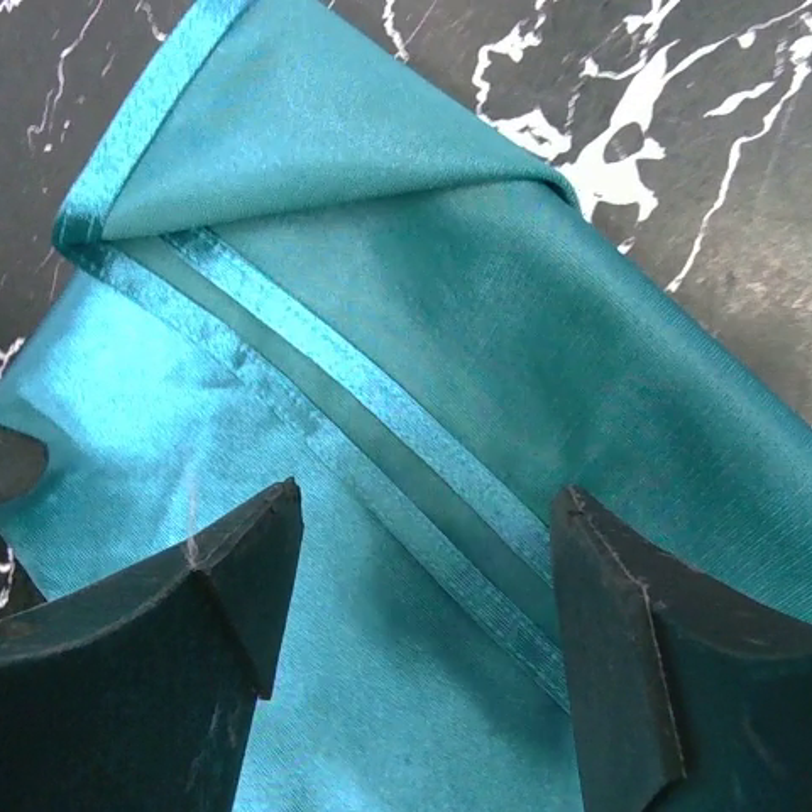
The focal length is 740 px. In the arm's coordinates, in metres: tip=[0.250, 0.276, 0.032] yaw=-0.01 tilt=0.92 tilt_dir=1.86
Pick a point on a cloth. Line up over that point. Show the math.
Cloth: at (354, 320)
Spot straight below the gripper: (443, 492)
Offset right in the picture ≈ -0.020 m
Offset up in the picture ≈ 0.038 m
Picture right, in the arm's axes = (cos(yaw), sin(yaw)) = (cos(-0.01), sin(-0.01)) = (1.000, -0.010)
Picture up, in the arm's axes = (-sin(yaw), cos(yaw)) = (0.010, 1.000)
Move = offset right × picture right + offset up × picture up = -0.020 × (1.000, -0.010) + 0.038 × (0.010, 1.000) = (-0.020, 0.038) m
Target = tip + move = (0.250, 0.276) + (-0.020, 0.038) = (0.230, 0.314) m
Length of the move = √((-0.020)² + 0.038²) = 0.043 m
Lined up to begin with (within 0.02 m)? 0.043 ≥ 0.02, so no
